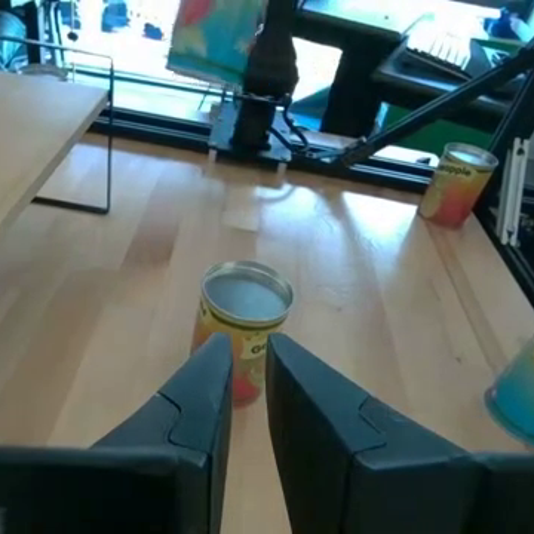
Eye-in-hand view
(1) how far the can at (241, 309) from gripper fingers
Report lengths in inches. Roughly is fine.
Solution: approximately 9 in
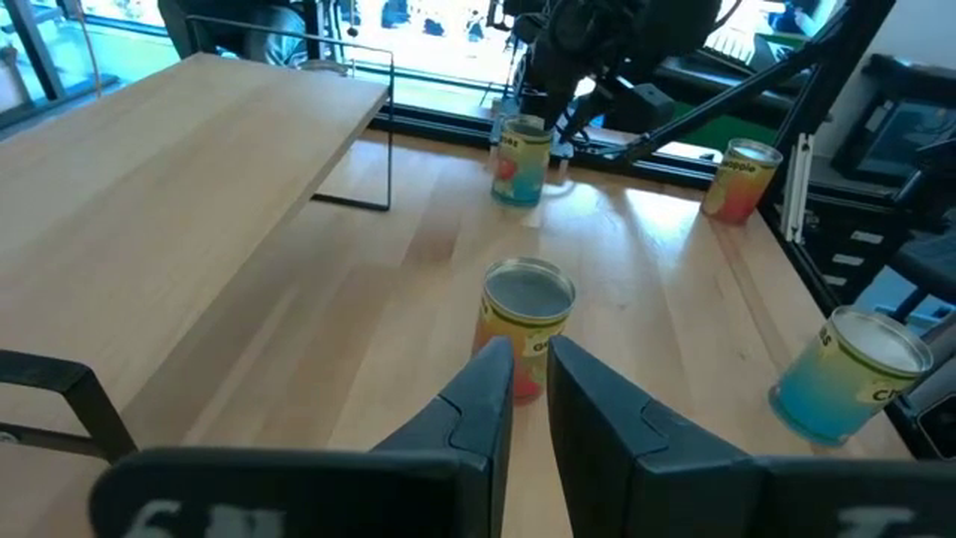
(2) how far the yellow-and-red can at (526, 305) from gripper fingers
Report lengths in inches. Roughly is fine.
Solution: approximately 9 in
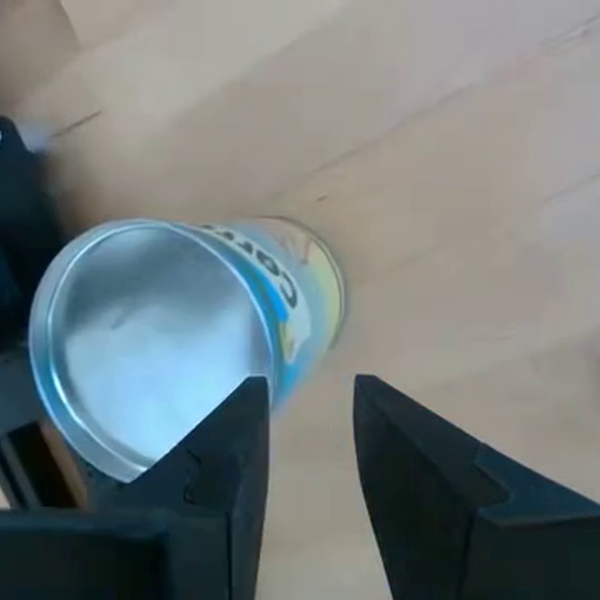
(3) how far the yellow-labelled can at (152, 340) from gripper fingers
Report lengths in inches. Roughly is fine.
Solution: approximately 2 in
